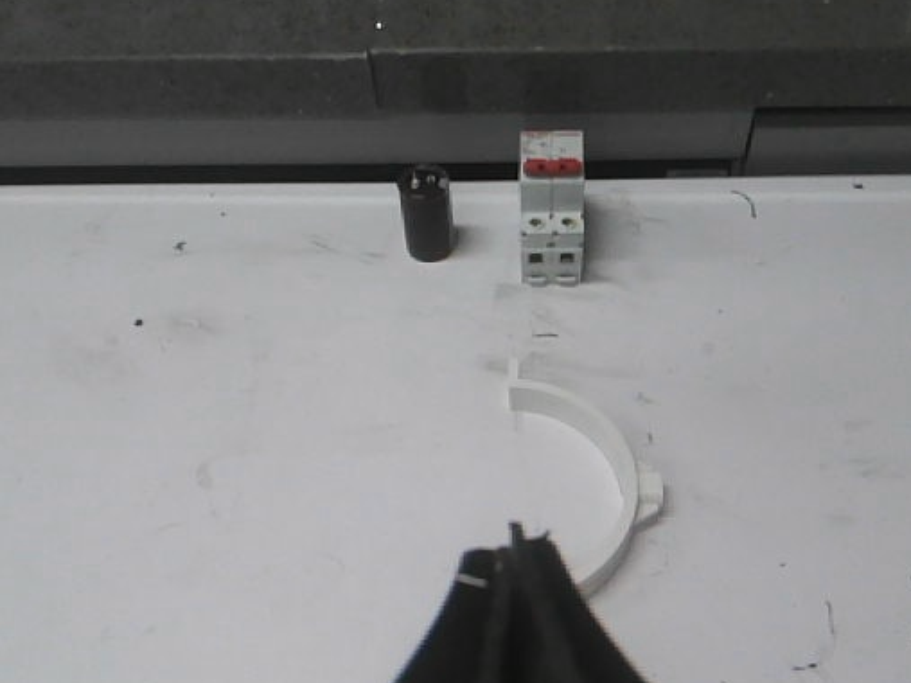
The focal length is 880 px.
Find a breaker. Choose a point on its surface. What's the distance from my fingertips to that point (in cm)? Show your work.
Where the fingertips would meet: pixel (520, 613), depth ≈ 11.7 cm
Breaker: pixel (552, 209), depth ≈ 48.8 cm
Forward = object depth - fingertip depth = 48.8 - 11.7 = 37.1 cm
Right of the fingertips ≈ 2.7 cm
Down from the fingertips ≈ -12.1 cm
Distance = sqrt(forward^2 + right^2 + down^2) = sqrt(37.1^2 + 2.7^2 + (-12.1)^2) = 39.1 cm
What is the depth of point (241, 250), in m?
0.544
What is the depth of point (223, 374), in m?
0.482
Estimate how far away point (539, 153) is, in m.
0.480
